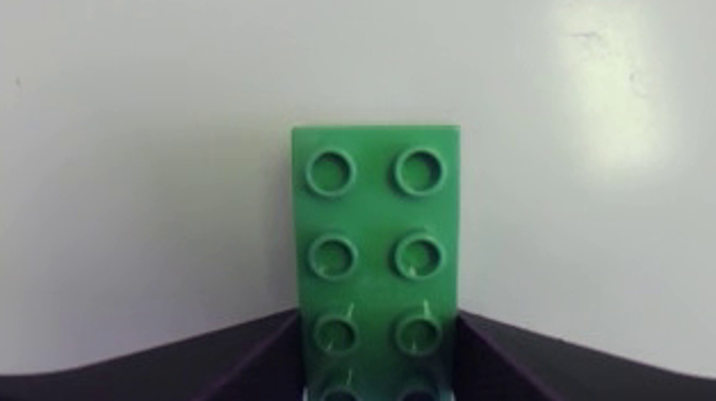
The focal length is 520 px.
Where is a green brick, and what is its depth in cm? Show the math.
Location: (377, 174)
Edge pixels: (297, 273), (454, 273)
Size in pixels = 454 - 297 = 157 px
Real size ≈ 3.3 cm
Depth = focal length · real size / size in pixels = 520 · 3.3 / 157 = 10.9 cm
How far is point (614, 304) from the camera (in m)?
0.124
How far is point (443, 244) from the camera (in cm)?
10.4
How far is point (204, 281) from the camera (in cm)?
13.3
